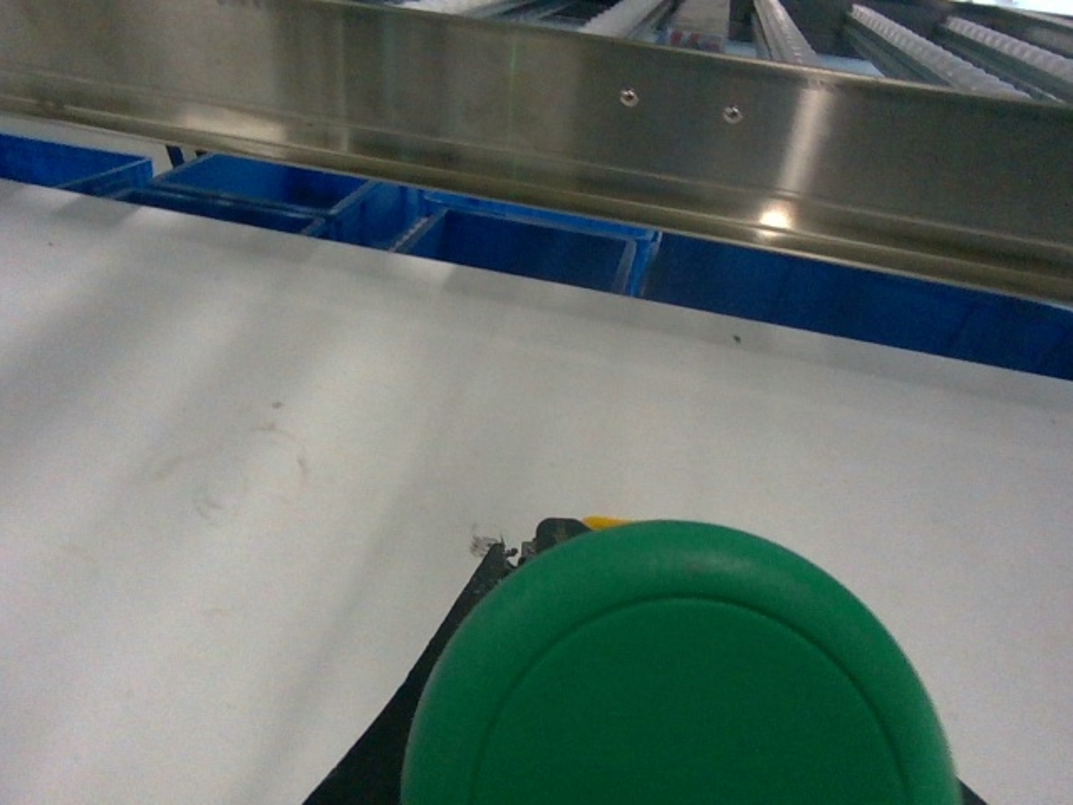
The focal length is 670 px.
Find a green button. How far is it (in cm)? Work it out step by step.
Pixel: (679, 688)
Endpoints: (436, 662), (909, 662)
Size in pixels = 909 - 436 = 473 px
Physical size ≈ 4.8 cm
Distance from the camera = focal length × physical size / size in pixels = 670 × 4.8 / 473 = 6.8 cm
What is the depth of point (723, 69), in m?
0.353
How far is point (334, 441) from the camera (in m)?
0.382
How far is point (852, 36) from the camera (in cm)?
97.2
